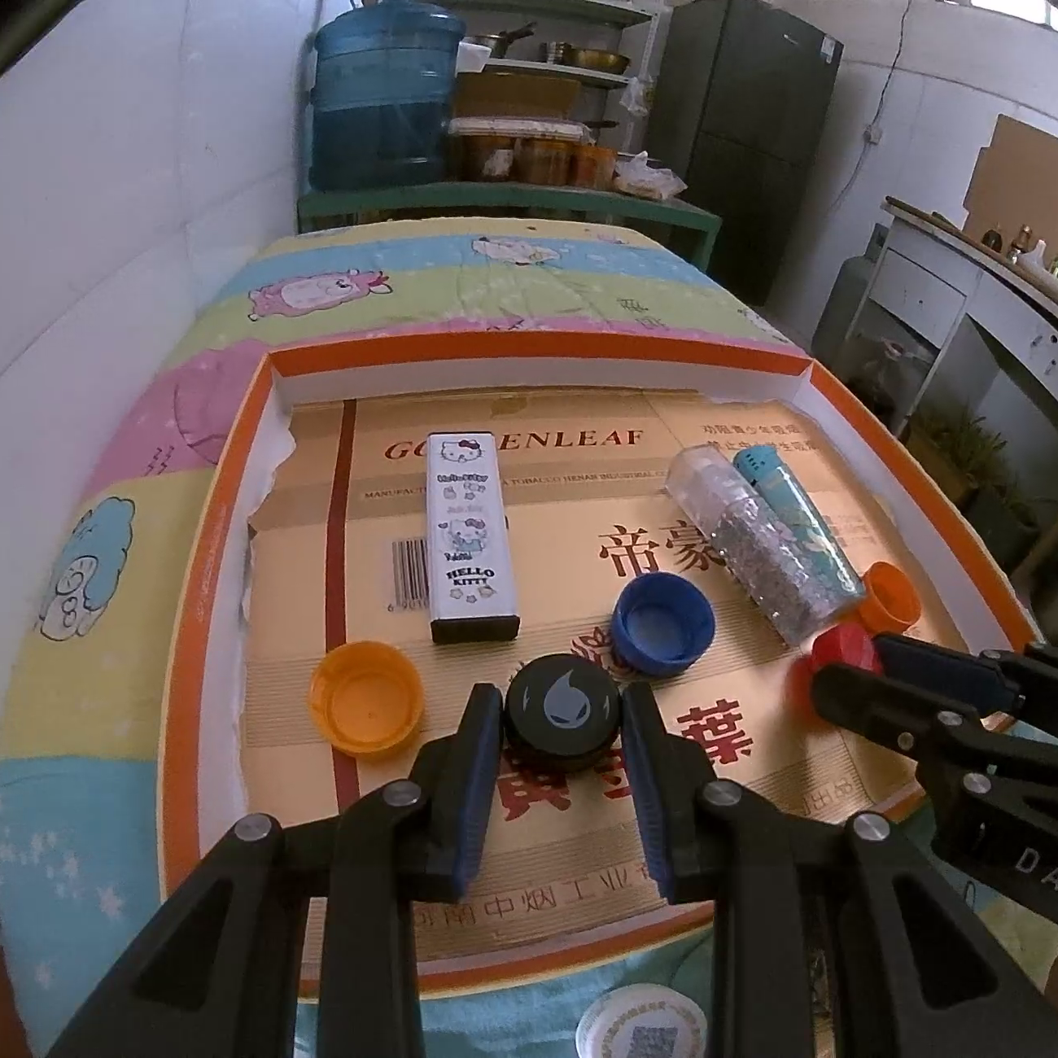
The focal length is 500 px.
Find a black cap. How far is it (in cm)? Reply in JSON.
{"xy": [562, 703], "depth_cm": 11.7}
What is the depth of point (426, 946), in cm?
8.8
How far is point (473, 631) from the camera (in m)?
0.135
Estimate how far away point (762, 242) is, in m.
1.687
